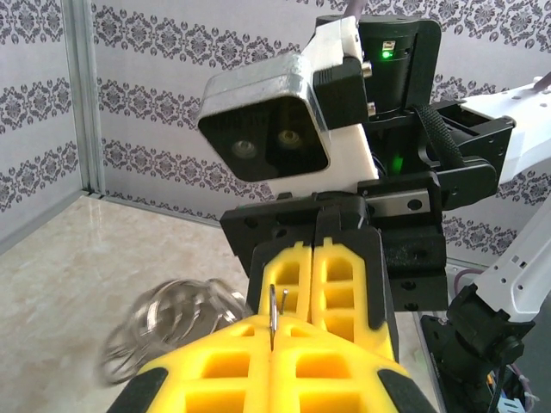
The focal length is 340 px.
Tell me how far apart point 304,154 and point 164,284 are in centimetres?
48.6

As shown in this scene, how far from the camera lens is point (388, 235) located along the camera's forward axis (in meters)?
0.156

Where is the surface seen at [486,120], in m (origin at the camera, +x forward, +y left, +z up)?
(0.236, -0.153, 0.063)

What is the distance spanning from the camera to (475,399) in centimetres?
45.9

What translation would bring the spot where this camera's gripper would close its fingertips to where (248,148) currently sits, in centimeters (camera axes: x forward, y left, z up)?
(3.8, 0.9, 5.8)

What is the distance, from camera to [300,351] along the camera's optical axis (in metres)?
0.071

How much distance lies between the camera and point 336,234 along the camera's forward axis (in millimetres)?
133

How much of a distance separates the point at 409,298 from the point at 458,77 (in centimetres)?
58.8

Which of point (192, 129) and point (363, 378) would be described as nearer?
point (363, 378)

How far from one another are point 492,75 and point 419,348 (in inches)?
19.19

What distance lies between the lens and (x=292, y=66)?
0.372 feet

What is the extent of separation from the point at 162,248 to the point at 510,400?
60.6 centimetres

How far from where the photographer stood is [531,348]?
1.877 ft

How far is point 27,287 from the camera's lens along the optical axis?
0.506m

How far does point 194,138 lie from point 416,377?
0.604 m

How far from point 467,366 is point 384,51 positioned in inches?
18.47

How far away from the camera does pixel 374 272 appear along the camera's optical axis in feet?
0.382

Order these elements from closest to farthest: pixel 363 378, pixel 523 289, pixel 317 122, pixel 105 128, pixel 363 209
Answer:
pixel 363 378, pixel 317 122, pixel 363 209, pixel 523 289, pixel 105 128

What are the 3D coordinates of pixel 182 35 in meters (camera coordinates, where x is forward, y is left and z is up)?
(0.641, 0.166, 0.331)

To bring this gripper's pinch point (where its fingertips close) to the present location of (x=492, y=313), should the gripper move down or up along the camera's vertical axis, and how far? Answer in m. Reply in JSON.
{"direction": "down", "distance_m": 0.096}

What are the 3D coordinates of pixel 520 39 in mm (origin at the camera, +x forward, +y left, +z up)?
(561, -420, 285)

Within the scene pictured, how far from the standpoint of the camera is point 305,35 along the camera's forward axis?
60.9cm

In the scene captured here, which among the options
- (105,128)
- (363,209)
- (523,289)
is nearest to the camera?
(363,209)

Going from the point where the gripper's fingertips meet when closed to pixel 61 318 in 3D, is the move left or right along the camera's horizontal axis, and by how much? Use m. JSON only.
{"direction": "left", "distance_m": 0.293}

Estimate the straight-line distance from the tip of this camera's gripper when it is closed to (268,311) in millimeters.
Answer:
26

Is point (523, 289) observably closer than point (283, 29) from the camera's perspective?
Yes

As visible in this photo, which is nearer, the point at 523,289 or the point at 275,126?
the point at 275,126
